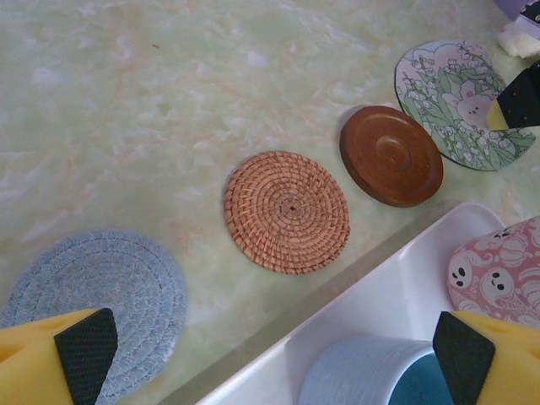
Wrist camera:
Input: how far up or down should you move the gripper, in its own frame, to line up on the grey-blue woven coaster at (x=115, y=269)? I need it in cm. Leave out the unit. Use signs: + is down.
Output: 7.1
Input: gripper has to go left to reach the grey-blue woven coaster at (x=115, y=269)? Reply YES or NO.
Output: YES.
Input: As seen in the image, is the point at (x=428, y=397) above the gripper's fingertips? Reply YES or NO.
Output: NO.
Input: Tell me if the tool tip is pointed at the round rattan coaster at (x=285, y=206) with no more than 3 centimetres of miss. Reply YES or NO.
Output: NO.
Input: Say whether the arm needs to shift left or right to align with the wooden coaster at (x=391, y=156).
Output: right
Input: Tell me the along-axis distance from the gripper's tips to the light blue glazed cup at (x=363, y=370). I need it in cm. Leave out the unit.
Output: 4.4
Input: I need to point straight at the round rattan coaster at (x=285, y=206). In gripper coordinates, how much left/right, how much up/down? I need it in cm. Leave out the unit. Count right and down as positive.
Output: [0.8, 6.3]
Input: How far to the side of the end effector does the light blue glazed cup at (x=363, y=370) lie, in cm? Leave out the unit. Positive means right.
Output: 4.9
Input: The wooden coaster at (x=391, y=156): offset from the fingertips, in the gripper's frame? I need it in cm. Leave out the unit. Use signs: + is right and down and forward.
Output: [11.3, 4.7, 23.9]
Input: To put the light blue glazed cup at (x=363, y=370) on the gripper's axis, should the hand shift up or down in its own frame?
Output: down
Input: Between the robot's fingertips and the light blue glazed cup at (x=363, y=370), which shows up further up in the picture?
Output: The robot's fingertips.
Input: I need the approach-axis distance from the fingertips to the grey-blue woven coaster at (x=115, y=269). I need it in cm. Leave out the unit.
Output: 9.6
